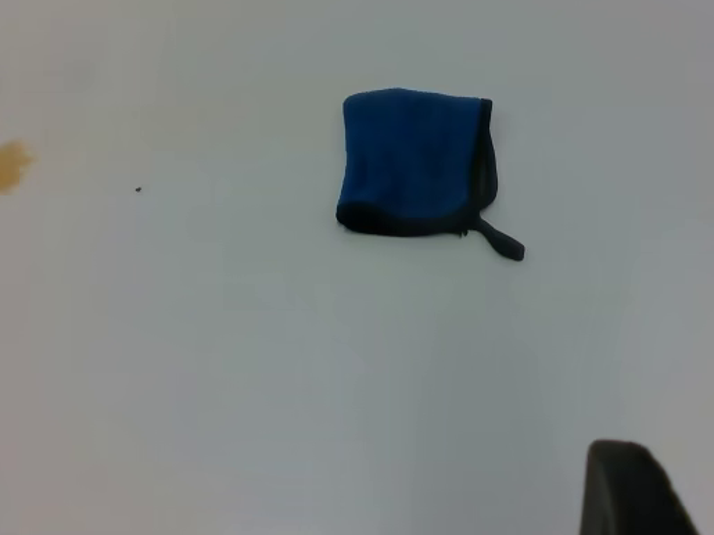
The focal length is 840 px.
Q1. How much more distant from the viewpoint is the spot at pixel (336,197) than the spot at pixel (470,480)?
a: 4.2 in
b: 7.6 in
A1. a

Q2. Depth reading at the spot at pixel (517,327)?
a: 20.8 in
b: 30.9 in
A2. a

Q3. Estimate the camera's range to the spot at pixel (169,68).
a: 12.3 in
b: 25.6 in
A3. b

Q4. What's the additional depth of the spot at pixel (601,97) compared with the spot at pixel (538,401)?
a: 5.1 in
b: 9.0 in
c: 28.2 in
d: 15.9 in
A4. a

